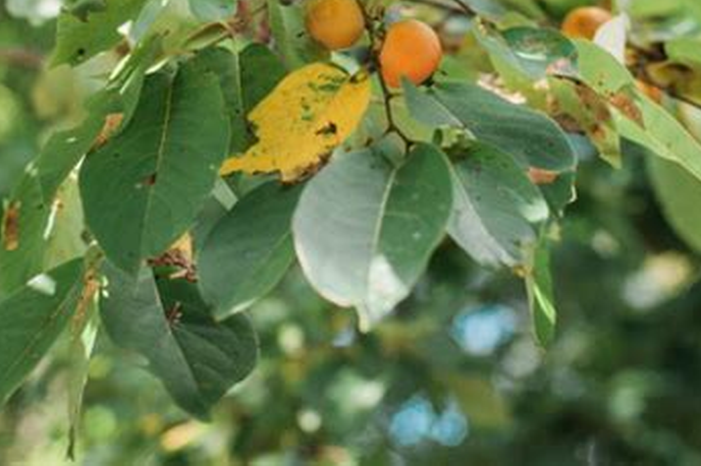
The real-world length of the green leaf at (155, 167) comes to approximately 92 mm.
The span of the green leaf at (155, 167) from edge to edge is 50 mm.
The overall length of the yellow leaf at (302, 121) works out to 78 mm.
The ripe orange fruit at (410, 53) measures 32 mm across.
